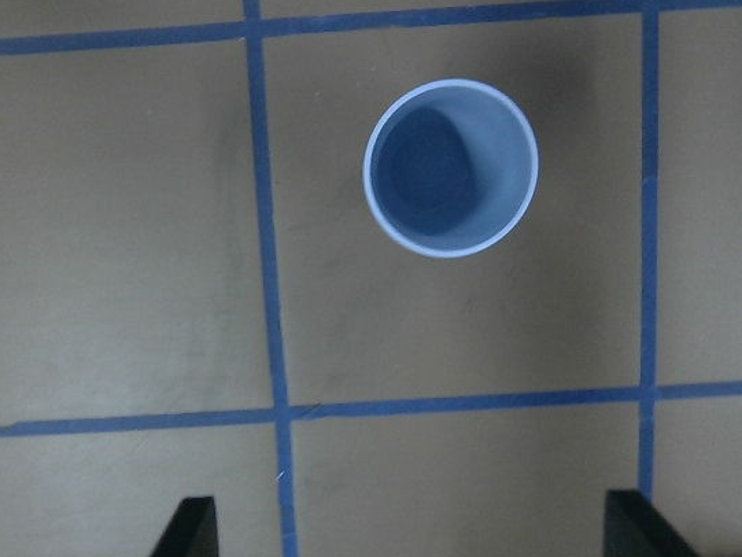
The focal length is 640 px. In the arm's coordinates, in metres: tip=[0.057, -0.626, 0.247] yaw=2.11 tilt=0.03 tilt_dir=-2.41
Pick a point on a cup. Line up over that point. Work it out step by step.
Cup: at (453, 157)
Going straight down, the gripper lands at: (381, 334)
Gap right in the image ≈ 0.046 m
Gap up in the image ≈ 0.110 m
Image right, in the arm's axes = (cos(yaw), sin(yaw)) = (cos(2.11), sin(2.11)) = (-0.513, 0.858)
Image up, in the arm's axes = (-sin(yaw), cos(yaw)) = (-0.858, -0.513)
Move = gap right × image right + gap up × image up = 0.046 × (-0.513, 0.858) + 0.110 × (-0.858, -0.513) = (-0.118, -0.017) m
Target = tip + move = (0.057, -0.626) + (-0.118, -0.017) = (-0.061, -0.643) m
Length of the move = √((-0.118)² + (-0.017)²) = 0.119 m
Already lined up (within 0.02 m)? 0.119 ≥ 0.02, so no
